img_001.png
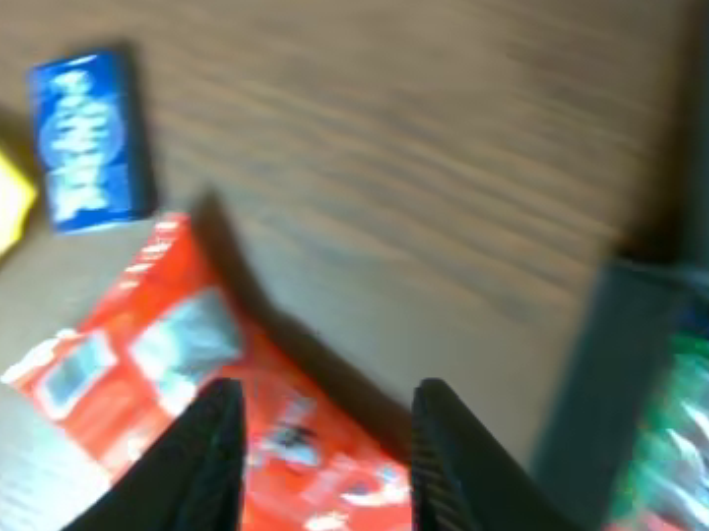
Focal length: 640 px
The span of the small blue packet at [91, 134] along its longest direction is 0.078 meters.
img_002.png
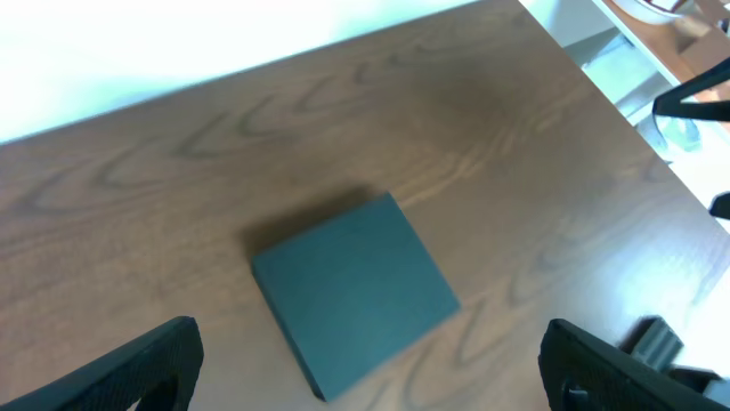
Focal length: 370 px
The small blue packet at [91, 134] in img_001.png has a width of 0.048 meters.
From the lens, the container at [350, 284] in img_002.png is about 0.449 meters away.
